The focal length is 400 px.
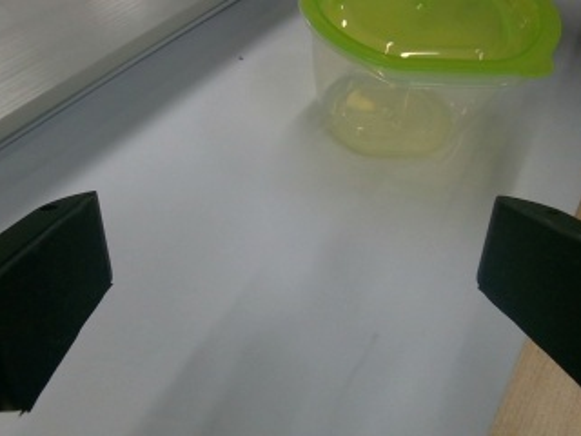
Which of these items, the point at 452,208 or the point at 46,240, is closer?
the point at 46,240

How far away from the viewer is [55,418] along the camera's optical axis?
0.122m

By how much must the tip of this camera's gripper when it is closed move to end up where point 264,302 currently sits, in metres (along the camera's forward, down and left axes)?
(0.039, 0.030, 0.013)

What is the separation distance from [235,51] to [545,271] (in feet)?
0.740

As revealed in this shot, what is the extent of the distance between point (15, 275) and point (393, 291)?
13.0 centimetres

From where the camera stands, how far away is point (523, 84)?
9.56 inches

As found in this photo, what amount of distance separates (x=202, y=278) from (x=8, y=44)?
0.607 feet

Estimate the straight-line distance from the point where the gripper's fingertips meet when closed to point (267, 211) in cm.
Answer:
6.6

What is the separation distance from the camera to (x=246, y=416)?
0.127 m

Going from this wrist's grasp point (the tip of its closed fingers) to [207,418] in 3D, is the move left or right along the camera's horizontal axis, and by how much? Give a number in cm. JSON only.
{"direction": "left", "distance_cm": 3.0}

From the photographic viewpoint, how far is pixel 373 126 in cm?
21.3

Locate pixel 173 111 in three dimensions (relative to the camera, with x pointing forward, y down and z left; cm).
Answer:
(21.1, -5.8, 6.4)

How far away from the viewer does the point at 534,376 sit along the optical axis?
0.142 meters

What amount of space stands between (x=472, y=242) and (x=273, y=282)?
0.088 metres

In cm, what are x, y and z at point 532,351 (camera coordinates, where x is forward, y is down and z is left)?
(14.7, 4.8, -8.7)

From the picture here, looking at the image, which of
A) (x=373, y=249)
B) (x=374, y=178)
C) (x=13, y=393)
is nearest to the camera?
(x=13, y=393)

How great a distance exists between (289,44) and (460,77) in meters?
0.141

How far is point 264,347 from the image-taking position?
0.141 meters

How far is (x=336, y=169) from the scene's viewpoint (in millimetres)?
194

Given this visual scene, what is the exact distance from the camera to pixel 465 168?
0.200 metres

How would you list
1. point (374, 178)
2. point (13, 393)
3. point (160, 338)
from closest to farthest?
point (13, 393)
point (160, 338)
point (374, 178)

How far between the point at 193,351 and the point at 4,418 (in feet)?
0.195

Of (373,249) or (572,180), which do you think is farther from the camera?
(572,180)

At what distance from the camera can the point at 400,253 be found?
0.168m

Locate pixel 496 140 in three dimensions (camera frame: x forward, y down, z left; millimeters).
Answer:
(213, -41, -108)

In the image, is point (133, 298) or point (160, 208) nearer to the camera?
point (133, 298)

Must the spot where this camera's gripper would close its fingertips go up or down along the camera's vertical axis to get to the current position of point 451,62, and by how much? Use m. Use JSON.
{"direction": "up", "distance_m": 0.057}
